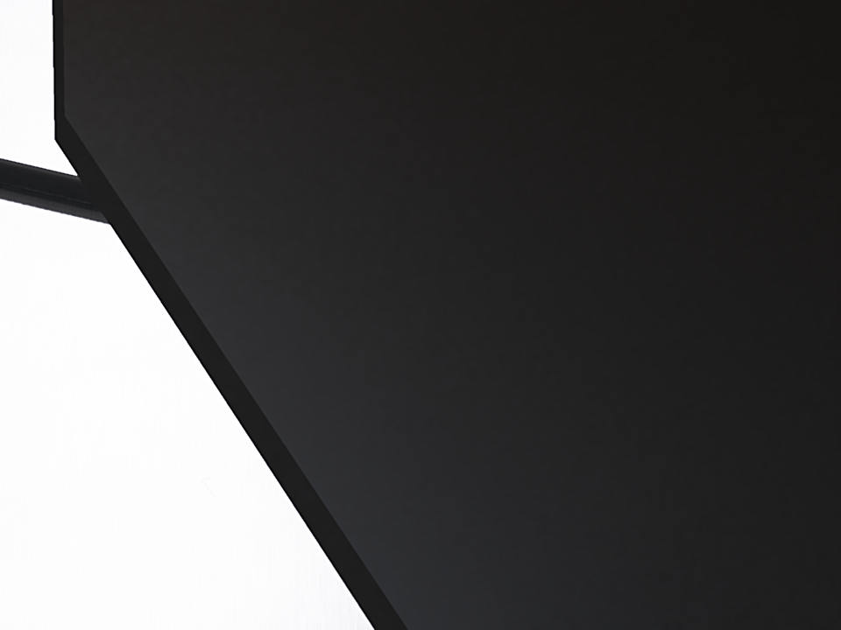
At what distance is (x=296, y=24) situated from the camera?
440 mm

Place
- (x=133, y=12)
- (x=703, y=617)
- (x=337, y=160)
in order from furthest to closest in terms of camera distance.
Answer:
(x=133, y=12)
(x=337, y=160)
(x=703, y=617)

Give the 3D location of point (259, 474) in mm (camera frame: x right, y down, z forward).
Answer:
(-36, 36, 623)

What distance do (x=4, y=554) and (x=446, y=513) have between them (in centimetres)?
19.7

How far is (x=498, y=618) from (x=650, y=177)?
0.096 metres

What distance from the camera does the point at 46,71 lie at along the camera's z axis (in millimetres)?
767

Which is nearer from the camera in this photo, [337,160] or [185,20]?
[337,160]

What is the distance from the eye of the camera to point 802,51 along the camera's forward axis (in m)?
0.301

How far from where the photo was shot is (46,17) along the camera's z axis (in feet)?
2.601

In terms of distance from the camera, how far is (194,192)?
0.504 m

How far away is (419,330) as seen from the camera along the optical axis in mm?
417

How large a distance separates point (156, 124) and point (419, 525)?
0.119 metres

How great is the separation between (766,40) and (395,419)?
141 mm

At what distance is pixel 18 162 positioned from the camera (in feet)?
2.347

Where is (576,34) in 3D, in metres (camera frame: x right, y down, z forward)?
(0.020, -0.035, 0.350)

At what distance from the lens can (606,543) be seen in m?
0.371

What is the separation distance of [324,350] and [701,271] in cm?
13.5

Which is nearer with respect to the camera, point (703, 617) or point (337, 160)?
point (703, 617)

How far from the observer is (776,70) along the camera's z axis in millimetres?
307

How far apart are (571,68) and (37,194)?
0.380m

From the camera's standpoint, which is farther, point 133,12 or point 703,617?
point 133,12

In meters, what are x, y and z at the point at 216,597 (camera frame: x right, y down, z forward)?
(-0.043, 0.060, 0.587)

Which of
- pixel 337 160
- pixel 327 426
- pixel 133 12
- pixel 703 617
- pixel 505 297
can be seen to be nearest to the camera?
pixel 703 617
